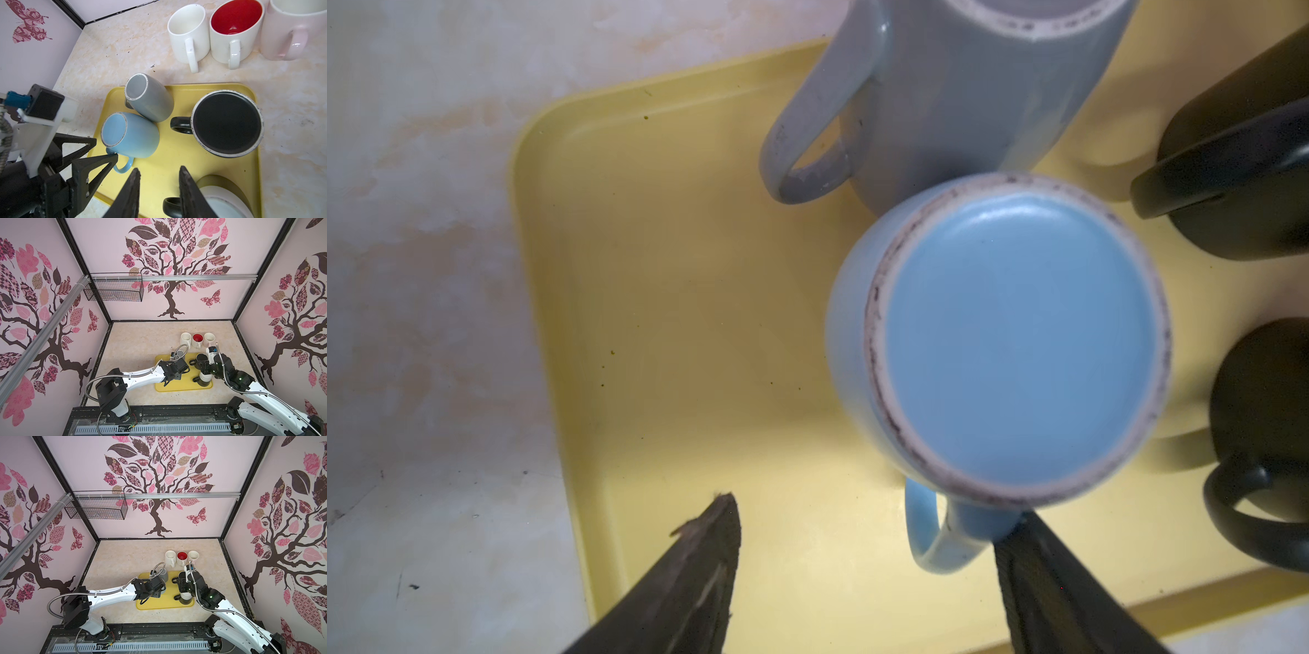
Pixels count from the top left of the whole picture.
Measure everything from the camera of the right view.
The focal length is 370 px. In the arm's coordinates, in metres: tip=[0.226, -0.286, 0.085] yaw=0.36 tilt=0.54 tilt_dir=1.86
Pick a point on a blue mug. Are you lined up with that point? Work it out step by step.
Blue mug: at (1003, 341)
Going straight down, the gripper lands at: (853, 441)
Error right in the picture ~ 0.025 m
Error up in the picture ~ 0.043 m
Picture right, in the arm's axes = (cos(yaw), sin(yaw)) = (cos(0.36), sin(0.36)) = (0.936, 0.352)
Picture up, in the arm's axes = (-sin(yaw), cos(yaw)) = (-0.352, 0.936)
Move = error right * picture right + error up * picture up = 0.025 * (0.936, 0.352) + 0.043 * (-0.352, 0.936) = (0.008, 0.049) m
New position = tip + move = (0.226, -0.286) + (0.008, 0.049) = (0.234, -0.237) m
Distance to move = sqrt(0.008**2 + 0.049**2) = 0.050 m
Lined up (within 0.02 m)? 0.050 >= 0.02, so no
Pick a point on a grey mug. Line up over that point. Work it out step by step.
Grey mug: at (947, 96)
Going straight down, the gripper lands at: (853, 441)
Error right in the picture ~ 0.020 m
Error up in the picture ~ 0.096 m
Picture right, in the arm's axes = (cos(yaw), sin(yaw)) = (cos(0.36), sin(0.36)) = (0.936, 0.352)
Picture up, in the arm's axes = (-sin(yaw), cos(yaw)) = (-0.352, 0.936)
Move = error right * picture right + error up * picture up = 0.020 * (0.936, 0.352) + 0.096 * (-0.352, 0.936) = (-0.015, 0.097) m
New position = tip + move = (0.226, -0.286) + (-0.015, 0.097) = (0.211, -0.189) m
Distance to move = sqrt((-0.015)**2 + 0.097**2) = 0.098 m
Already lined up (within 0.02 m)? 0.098 >= 0.02, so no
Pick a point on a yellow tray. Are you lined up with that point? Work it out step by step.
Yellow tray: at (670, 280)
Going straight down, the gripper lands at: (853, 441)
Error right in the picture ~ -0.082 m
Error up in the picture ~ 0.068 m
Picture right, in the arm's axes = (cos(yaw), sin(yaw)) = (cos(0.36), sin(0.36)) = (0.936, 0.352)
Picture up, in the arm's axes = (-sin(yaw), cos(yaw)) = (-0.352, 0.936)
Move = error right * picture right + error up * picture up = -0.082 * (0.936, 0.352) + 0.068 * (-0.352, 0.936) = (-0.101, 0.035) m
New position = tip + move = (0.226, -0.286) + (-0.101, 0.035) = (0.125, -0.251) m
Distance to move = sqrt((-0.101)**2 + 0.035**2) = 0.107 m
Lined up (within 0.02 m)? 0.107 >= 0.02, so no
